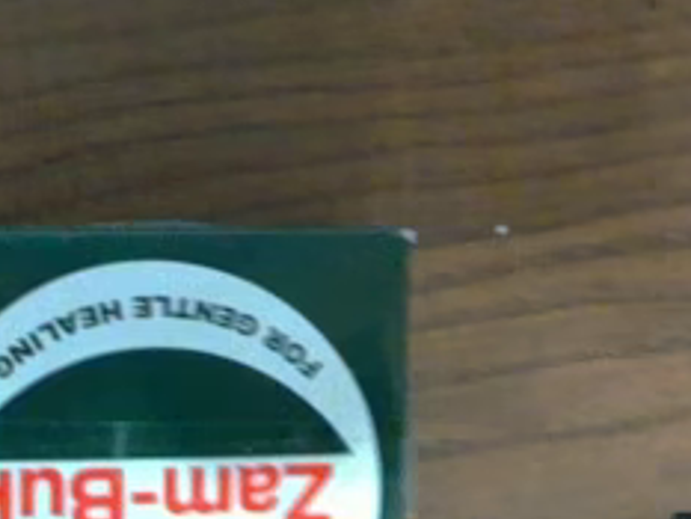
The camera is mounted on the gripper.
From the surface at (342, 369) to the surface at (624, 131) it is 6.4 centimetres.
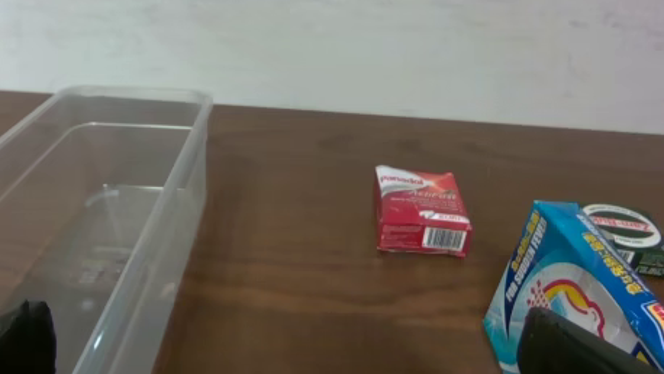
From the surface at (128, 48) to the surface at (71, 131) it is 22.9 centimetres.
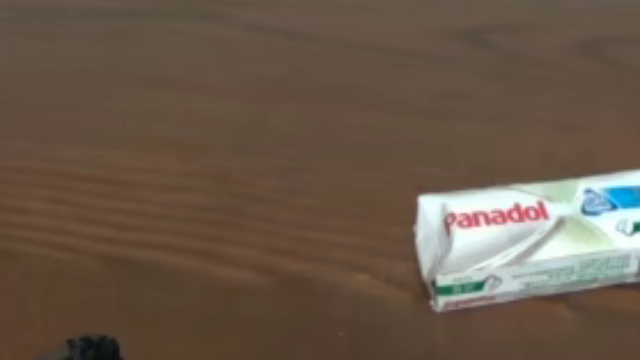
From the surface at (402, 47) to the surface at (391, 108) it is 7.7 centimetres.
